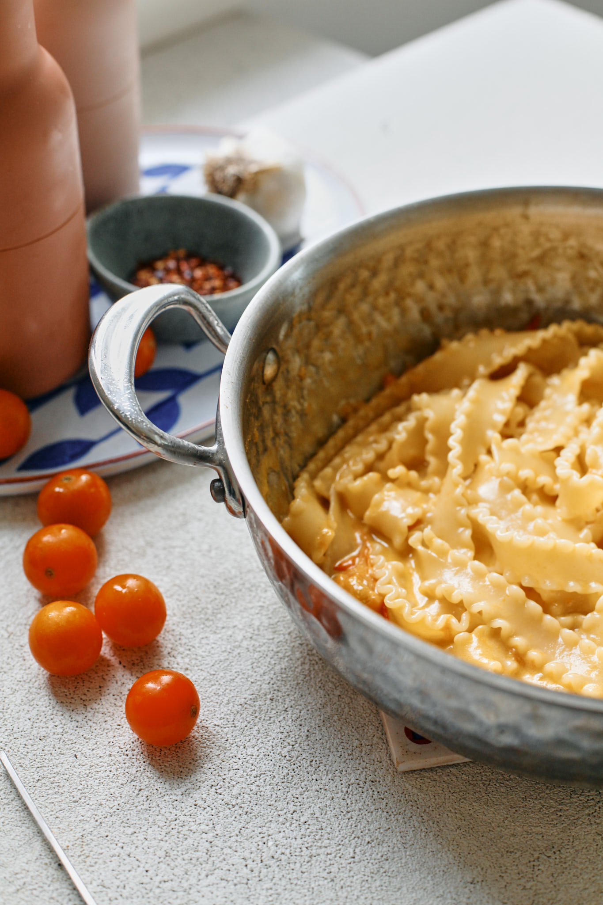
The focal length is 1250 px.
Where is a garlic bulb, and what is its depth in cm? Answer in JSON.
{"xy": [261, 179], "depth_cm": 62.5}
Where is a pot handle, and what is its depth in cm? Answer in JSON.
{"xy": [121, 380], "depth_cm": 42.2}
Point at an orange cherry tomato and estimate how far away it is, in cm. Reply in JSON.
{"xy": [65, 638], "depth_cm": 45.4}
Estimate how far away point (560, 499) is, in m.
0.477
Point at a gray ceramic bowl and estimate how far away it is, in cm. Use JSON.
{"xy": [191, 233], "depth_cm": 61.9}
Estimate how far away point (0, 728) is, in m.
0.453
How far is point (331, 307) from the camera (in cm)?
50.5
